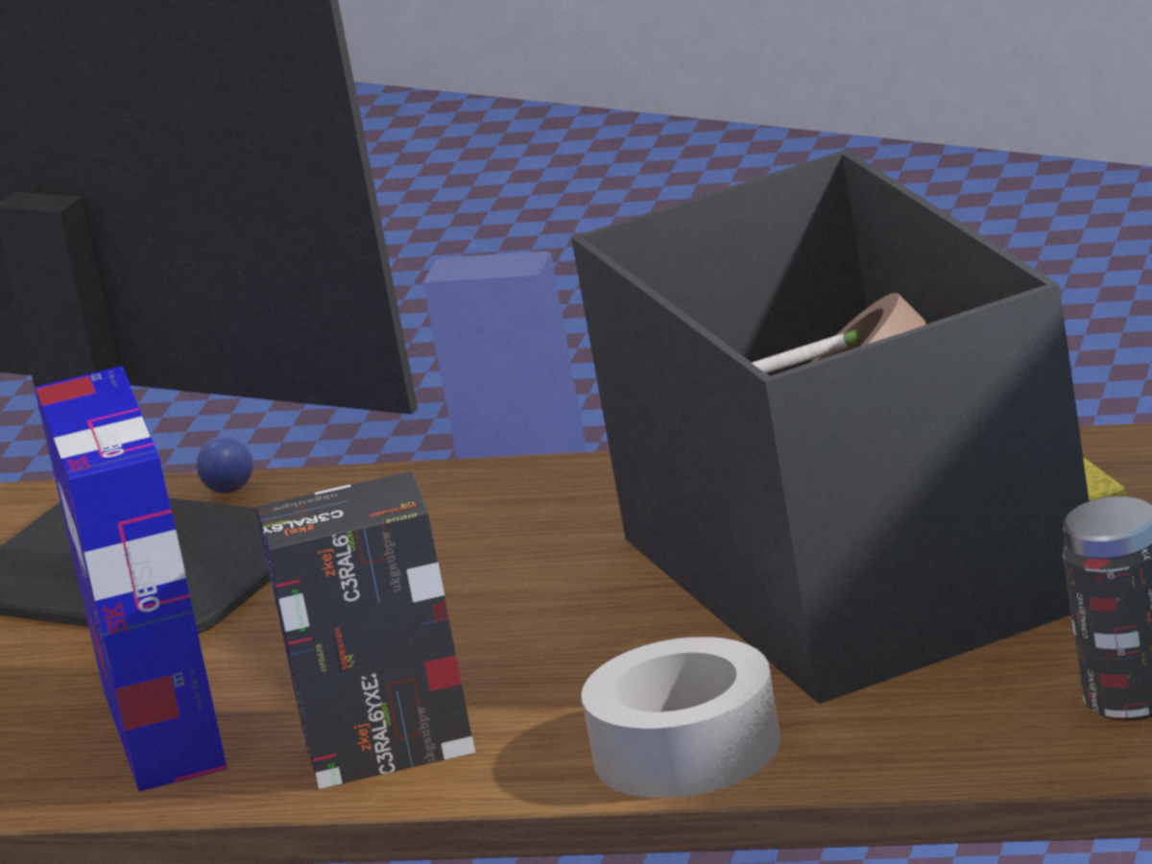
how far past the box @ (132, 578) is pixel (551, 4), depth-wise
Give it in m.
3.48 meters
The ball @ (224, 464) or the jar @ (1112, 604), farther from camera?
the ball
the pen @ (808, 351) further than 2 meters from cam
(yes/no)
yes
how far away is the box @ (132, 578) from the jar @ (1112, 604)
Give it in m.
0.60 meters
Can you tell how far pixel (69, 589) is from the camera? Give it in m.
3.59 meters
Determine the distance from pixel (551, 4) to the pen @ (808, 351). Give it in m.
3.40 meters
What is the distance between the camera and pixel (433, 226)? Give it in m.
6.50 meters
So how far away from us is pixel (1009, 428) in this picture? Give it in m.
3.27 meters
